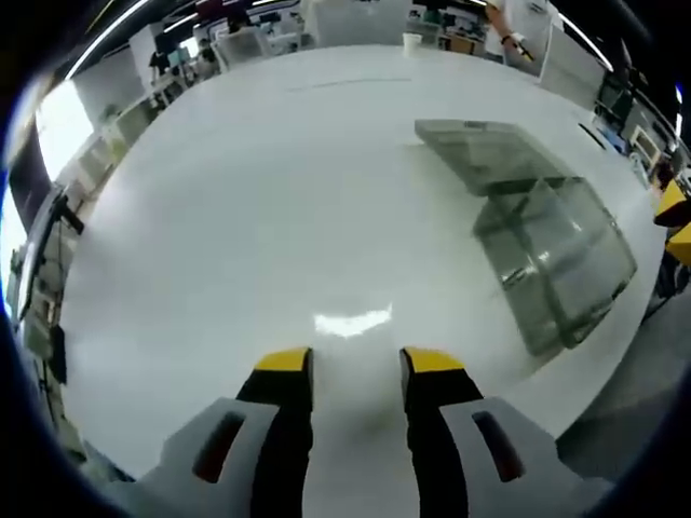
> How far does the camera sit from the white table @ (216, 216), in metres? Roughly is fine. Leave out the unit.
0.19
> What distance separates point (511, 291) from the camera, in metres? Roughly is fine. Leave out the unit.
0.14
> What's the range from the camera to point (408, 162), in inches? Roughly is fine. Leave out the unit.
8
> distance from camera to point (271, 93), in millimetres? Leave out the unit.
361
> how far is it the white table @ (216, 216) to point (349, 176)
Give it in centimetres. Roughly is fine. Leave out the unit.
13
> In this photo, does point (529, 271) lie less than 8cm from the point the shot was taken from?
no
